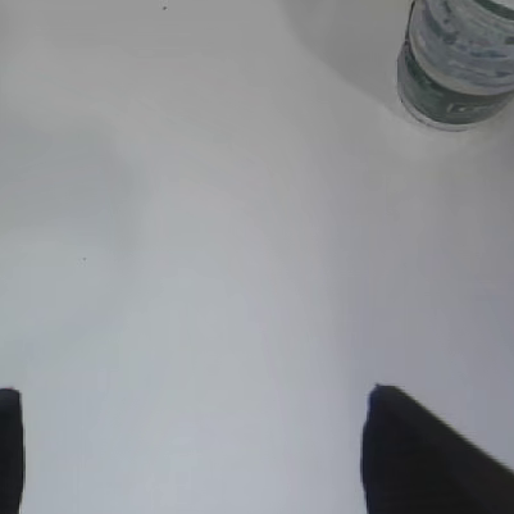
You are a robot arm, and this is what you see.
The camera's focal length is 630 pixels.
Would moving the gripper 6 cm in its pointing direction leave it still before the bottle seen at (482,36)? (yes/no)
Yes
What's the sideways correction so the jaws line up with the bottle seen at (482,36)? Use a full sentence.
The lateral move that lines the hand up with the bottle seen at (482,36) is 4.2 in to the right.
